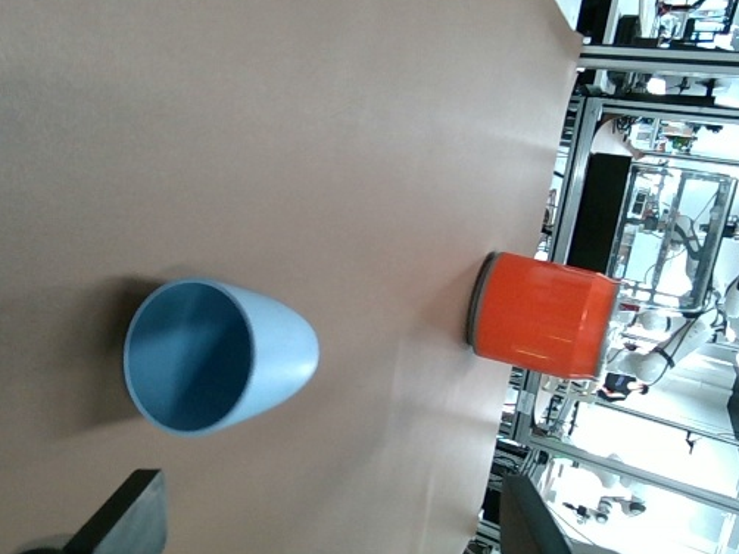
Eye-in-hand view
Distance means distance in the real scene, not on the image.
[INFO] line length pixel (49, 404) to pixel (515, 65): 77 centimeters
[INFO] shallower of pixel (515, 65) and pixel (137, 407): pixel (137, 407)
[INFO] distance from camera to pixel (9, 475): 25 centimeters
[INFO] Euclidean pixel (140, 245)–pixel (137, 407): 8 centimeters
[INFO] pixel (49, 404) depth value: 26 centimeters
[INFO] pixel (2, 227) or pixel (140, 245) farther away: pixel (140, 245)
[INFO] pixel (283, 373) depth from viewpoint: 31 centimeters
